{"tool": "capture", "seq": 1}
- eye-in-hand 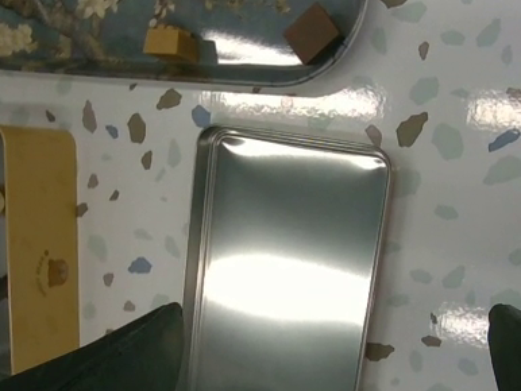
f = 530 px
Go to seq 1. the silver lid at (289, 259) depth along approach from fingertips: 11.0 cm.
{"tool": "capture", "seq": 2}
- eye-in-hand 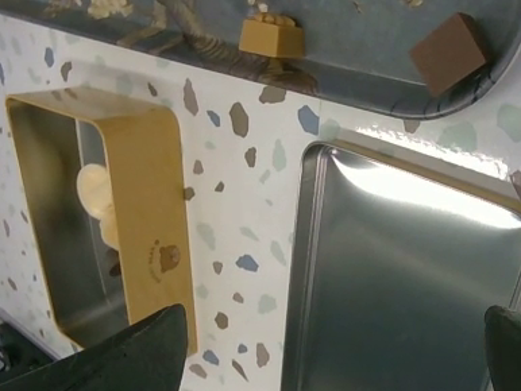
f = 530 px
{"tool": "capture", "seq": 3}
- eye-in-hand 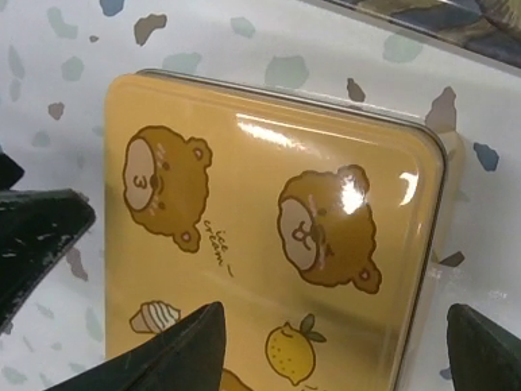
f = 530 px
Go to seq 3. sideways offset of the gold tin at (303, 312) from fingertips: Left 1.1 cm.
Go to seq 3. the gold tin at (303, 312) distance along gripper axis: 1.4 cm.
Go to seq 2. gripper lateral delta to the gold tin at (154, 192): Left 11.3 cm.
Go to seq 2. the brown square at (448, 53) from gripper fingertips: 10.5 cm.
